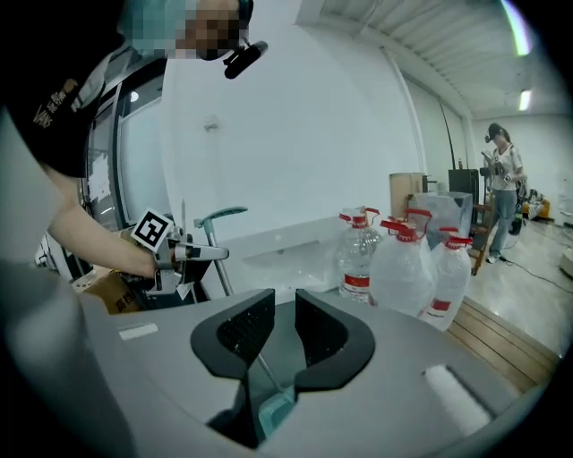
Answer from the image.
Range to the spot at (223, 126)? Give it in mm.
about 704 millimeters
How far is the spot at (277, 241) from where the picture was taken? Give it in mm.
about 693 millimeters
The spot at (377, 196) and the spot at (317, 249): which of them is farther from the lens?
the spot at (377, 196)
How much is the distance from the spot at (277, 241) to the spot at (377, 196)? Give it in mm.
about 907 millimeters
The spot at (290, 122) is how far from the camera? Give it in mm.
about 764 millimeters
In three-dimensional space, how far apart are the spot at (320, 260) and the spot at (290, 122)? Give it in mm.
about 909 millimeters
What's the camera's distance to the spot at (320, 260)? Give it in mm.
about 774 millimeters
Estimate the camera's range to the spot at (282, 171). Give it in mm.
about 827 millimeters
